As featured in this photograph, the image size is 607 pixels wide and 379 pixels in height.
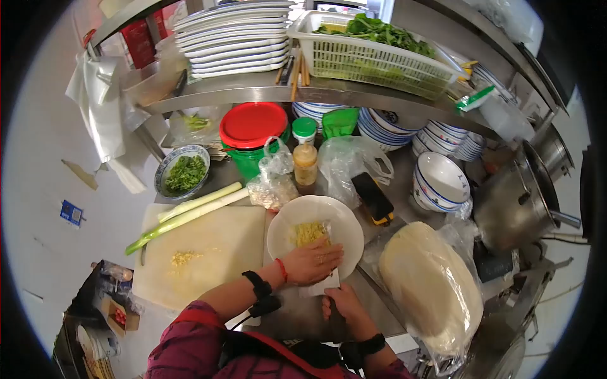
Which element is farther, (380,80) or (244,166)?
(244,166)

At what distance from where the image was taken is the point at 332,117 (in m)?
0.510

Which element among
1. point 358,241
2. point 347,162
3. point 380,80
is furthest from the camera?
point 347,162

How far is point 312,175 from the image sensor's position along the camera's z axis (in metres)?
0.482

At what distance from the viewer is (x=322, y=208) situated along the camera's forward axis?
50.8cm

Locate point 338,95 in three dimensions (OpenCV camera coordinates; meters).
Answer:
(0.080, -0.206, 0.356)

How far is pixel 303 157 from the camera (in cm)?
44.1

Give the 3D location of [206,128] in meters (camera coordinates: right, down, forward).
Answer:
(-0.297, -0.215, 0.550)

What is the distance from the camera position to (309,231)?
17.83 inches

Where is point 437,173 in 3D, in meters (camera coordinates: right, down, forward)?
(0.437, -0.071, 0.501)

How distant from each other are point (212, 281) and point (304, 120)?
52.2 centimetres

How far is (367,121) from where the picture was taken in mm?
540

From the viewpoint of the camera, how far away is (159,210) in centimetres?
50.6

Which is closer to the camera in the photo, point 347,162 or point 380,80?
point 380,80

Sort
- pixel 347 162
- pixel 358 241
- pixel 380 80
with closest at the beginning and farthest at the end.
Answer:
1. pixel 380 80
2. pixel 358 241
3. pixel 347 162

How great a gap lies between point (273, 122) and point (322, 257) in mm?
352

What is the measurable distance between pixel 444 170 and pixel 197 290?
82.4cm

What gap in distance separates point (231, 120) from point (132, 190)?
379 millimetres

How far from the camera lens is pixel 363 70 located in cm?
32.4

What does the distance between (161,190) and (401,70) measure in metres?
0.712

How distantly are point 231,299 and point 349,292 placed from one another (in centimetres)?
23.8

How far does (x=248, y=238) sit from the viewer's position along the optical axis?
0.499 m
